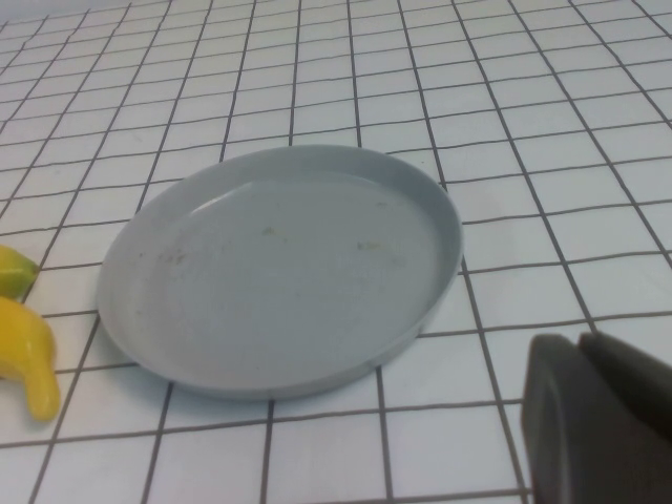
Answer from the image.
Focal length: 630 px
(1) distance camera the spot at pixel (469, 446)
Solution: ~27.2cm
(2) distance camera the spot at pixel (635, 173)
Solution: ~40.2cm
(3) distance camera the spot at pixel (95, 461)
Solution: ~29.3cm
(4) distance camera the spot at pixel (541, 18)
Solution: ~60.0cm
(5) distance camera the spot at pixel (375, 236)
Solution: ~37.7cm
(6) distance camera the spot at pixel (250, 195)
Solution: ~42.5cm
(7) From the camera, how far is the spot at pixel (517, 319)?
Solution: ~32.3cm
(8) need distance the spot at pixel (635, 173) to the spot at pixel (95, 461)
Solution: ~34.9cm
